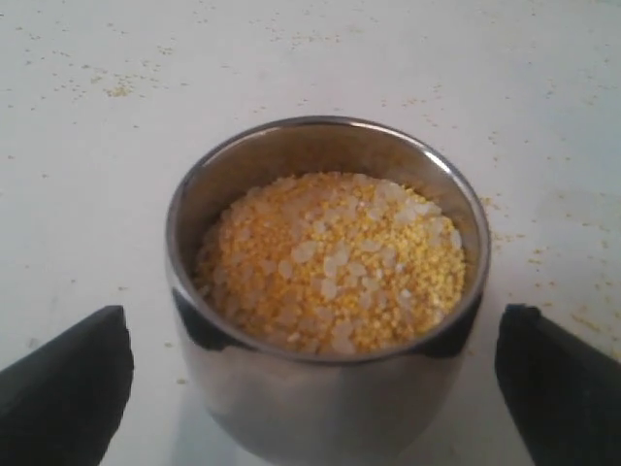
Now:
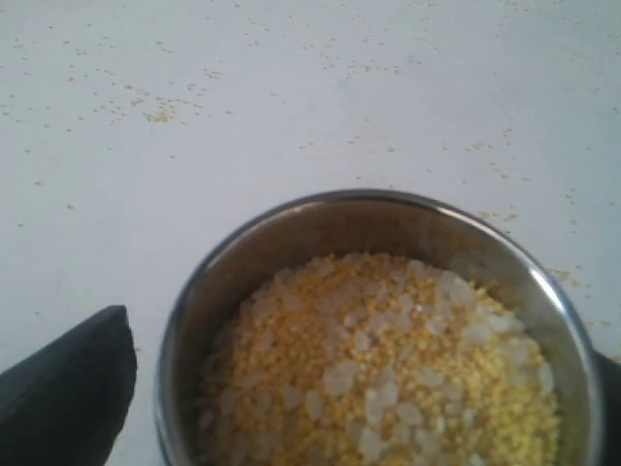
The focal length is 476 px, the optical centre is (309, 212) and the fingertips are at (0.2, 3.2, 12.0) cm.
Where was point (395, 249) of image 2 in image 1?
[343, 168]
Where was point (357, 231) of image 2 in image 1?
[312, 156]
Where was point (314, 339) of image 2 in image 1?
[282, 229]
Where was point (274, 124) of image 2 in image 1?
[229, 93]
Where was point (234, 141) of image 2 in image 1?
[194, 110]
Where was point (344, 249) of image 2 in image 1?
[303, 171]
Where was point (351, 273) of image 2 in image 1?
[309, 186]
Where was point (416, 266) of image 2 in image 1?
[360, 177]
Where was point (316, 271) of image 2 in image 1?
[281, 186]
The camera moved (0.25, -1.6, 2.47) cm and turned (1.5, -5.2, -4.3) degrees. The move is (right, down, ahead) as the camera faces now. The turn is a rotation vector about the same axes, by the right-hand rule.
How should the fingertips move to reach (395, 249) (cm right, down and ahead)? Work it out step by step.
Match in image 1: (343, 168)
Lens distortion: small
Corrected for the turn = (343, 168) rotated by (-1.5, 5.2, 4.3) degrees = (389, 184)
Disparity in y = 184 − 249 = -65 px
Pixels from centre = 184 − 212 = -28 px
Depth = (focal length × move down − pixels from centre × move ahead) ÷ disparity = (476 × (-1.6) − (-28) × 2.47) ÷ (-65) = (-761.6 − (-69.16)) ÷ (-65) = -692.44 ÷ (-65) = 10.7 cm
Right of the camera = (x − centre x) × depth ÷ focal length = (395 − 309) × 10.7 ÷ 476 = 1.9 cm
Down from the camera = (y − centre y) × depth ÷ focal length = (249 − 212) × 10.7 ÷ 476 = 0.8 cm
From the fingertips = (right, down, depth) − fingertips = (1.9, 0.8, 10.7) − (0.2, 3.2, 12.0) = (1.7, -2.4, -1.3) cm
Between the fingers? no
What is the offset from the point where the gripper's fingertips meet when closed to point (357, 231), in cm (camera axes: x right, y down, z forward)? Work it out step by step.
Match in image 1: (312, 156)
Lens distortion: small
Corrected for the turn = (312, 156) rotated by (-1.5, 5.2, 4.3) degrees = (359, 170)
Disparity in y = 170 − 231 = -61 px
Pixels from centre = 170 − 212 = -42 px
Depth = (focal length × move down − pixels from centre × move ahead) ÷ disparity = (476 × (-1.6) − (-42) × 2.47) ÷ (-61) = (-761.6 − (-103.74)) ÷ (-61) = -657.86 ÷ (-61) = 10.8 cm
Right of the camera = (x − centre x) × depth ÷ focal length = (357 − 309) × 10.8 ÷ 476 = 1.1 cm
Down from the camera = (y − centre y) × depth ÷ focal length = (231 − 212) × 10.8 ÷ 476 = 0.4 cm
From the fingertips = (right, down, depth) − fingertips = (1.1, 0.4, 10.8) − (0.2, 3.2, 12.0) = (0.9, -2.8, -1.2) cm
Between the fingers? no
